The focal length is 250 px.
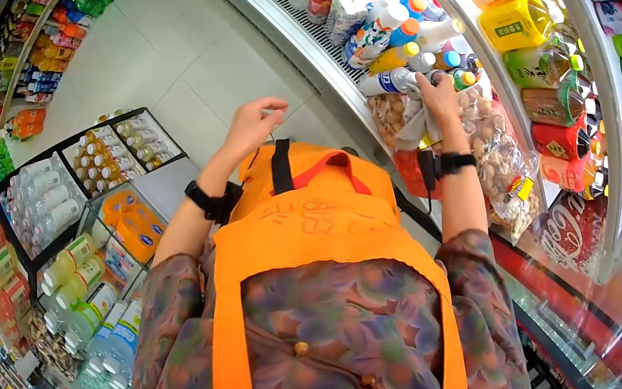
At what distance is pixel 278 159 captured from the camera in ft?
1.400

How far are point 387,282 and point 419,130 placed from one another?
0.352 metres

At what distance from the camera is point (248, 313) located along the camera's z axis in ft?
0.562

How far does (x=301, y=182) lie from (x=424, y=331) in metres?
0.278

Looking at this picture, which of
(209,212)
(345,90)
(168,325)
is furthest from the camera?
(345,90)

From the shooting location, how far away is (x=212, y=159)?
1.125 ft

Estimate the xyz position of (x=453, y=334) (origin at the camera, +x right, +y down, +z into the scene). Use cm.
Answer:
(11.3, 11.3, 15.2)

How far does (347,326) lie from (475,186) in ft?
0.995

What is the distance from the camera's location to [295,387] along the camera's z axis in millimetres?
119

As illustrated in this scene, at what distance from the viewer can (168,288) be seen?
24.5cm

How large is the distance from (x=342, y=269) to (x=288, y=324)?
6.9 centimetres

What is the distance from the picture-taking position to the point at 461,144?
1.101 ft

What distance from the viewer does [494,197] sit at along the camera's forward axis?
0.468 meters

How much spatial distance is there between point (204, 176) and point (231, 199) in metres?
0.069

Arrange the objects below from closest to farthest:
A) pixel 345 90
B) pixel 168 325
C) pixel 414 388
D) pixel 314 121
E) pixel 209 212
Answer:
pixel 414 388
pixel 168 325
pixel 209 212
pixel 345 90
pixel 314 121

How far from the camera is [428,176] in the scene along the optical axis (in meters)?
0.385

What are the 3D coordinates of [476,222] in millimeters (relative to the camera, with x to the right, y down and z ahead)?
(241, 40, 303)

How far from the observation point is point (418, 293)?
181mm

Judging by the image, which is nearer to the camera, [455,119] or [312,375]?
[312,375]

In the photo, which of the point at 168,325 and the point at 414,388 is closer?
the point at 414,388

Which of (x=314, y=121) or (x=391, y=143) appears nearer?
(x=391, y=143)

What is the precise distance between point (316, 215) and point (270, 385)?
18.2 centimetres

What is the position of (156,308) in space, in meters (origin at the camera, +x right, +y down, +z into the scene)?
(-0.174, 0.126, 0.217)
